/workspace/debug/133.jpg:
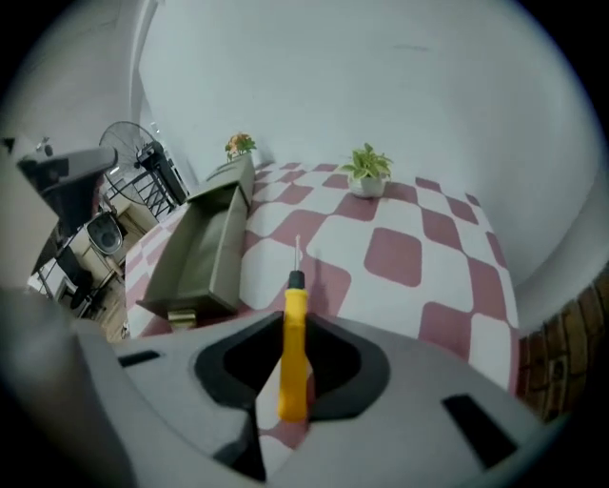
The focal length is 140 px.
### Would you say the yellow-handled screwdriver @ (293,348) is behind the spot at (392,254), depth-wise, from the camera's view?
nope

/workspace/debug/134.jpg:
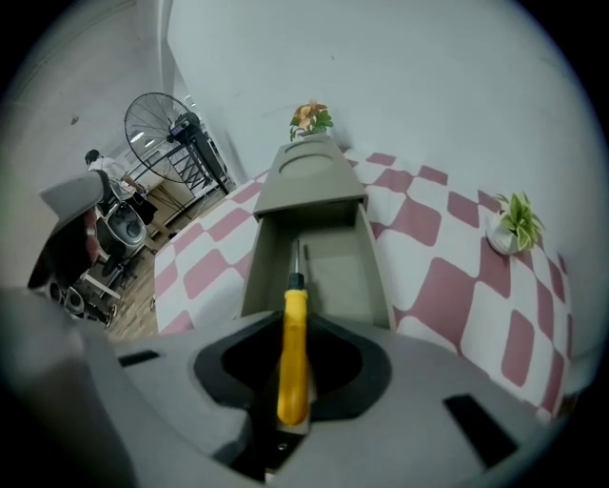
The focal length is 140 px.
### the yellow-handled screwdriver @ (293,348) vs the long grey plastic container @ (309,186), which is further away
the long grey plastic container

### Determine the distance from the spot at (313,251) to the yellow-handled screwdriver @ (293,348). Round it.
approximately 10 centimeters

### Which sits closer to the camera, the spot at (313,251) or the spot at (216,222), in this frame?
the spot at (313,251)

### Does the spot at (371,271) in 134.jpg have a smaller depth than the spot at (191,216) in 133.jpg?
yep

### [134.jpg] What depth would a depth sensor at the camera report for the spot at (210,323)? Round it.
approximately 14 centimeters

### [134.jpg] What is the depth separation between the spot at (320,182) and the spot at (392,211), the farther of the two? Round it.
approximately 4 centimeters

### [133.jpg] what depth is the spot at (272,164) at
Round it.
approximately 49 centimeters

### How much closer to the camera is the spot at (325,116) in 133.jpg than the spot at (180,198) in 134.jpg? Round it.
156 centimeters

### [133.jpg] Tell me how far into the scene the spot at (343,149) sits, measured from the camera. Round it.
approximately 35 centimeters

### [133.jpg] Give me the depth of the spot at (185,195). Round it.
approximately 201 centimeters

